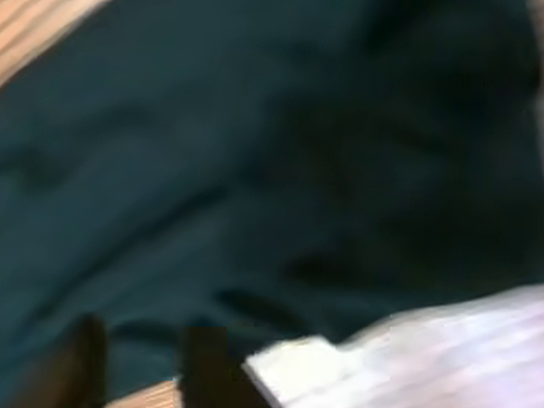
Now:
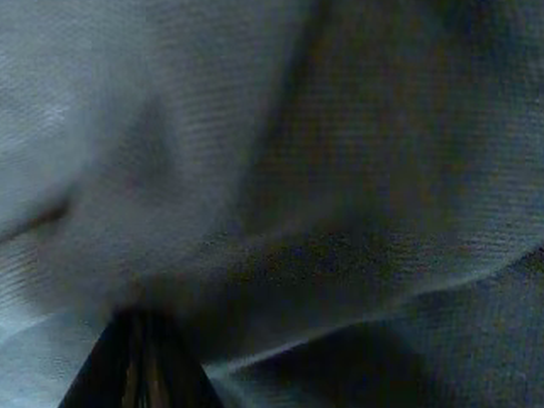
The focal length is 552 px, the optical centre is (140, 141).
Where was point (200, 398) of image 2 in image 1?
on the gripper
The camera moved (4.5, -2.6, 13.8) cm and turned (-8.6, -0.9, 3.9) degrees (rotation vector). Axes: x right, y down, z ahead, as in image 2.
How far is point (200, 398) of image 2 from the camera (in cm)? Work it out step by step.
In image 1: it moves with the camera, so can't triangulate
Depth by eye ≈ 6.3 cm
